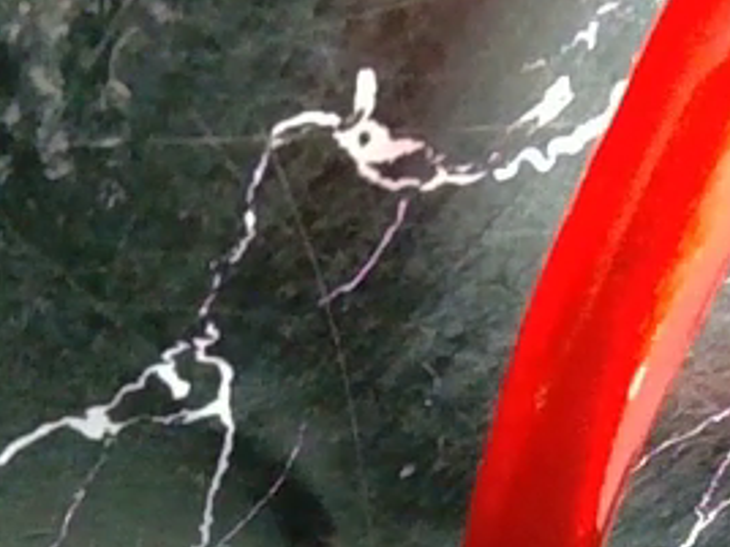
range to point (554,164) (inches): 4.3
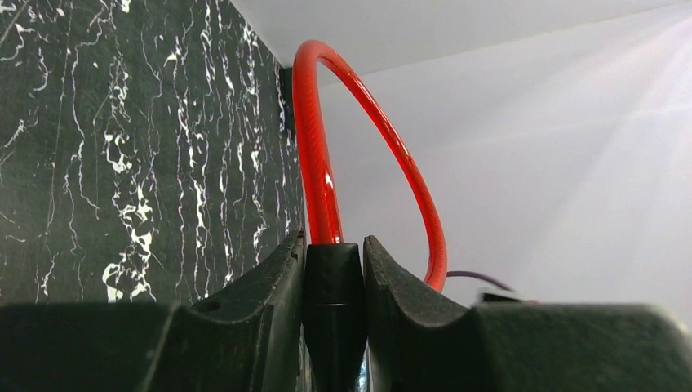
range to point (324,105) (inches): 37.6
